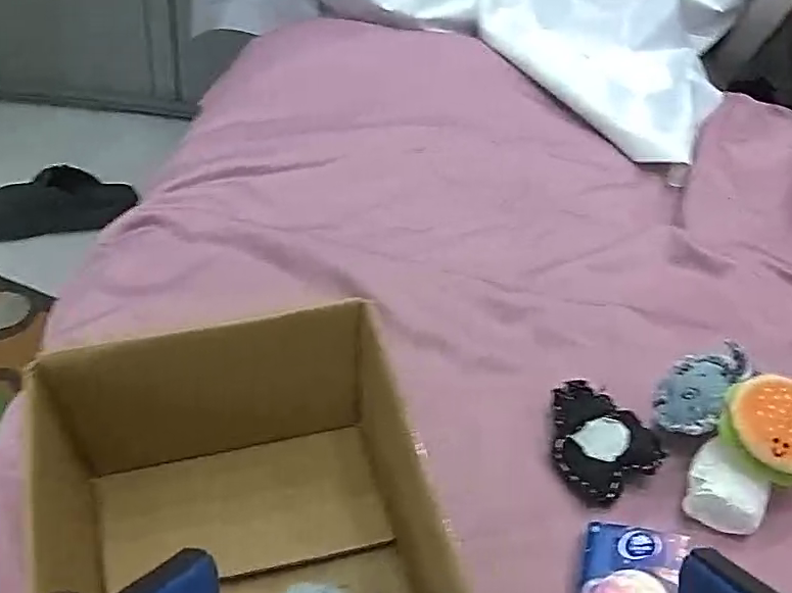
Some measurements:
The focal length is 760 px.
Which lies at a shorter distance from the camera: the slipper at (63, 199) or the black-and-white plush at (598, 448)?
black-and-white plush

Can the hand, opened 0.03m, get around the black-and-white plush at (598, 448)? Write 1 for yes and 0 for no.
0

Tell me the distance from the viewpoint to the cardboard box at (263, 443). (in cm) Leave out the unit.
38.0

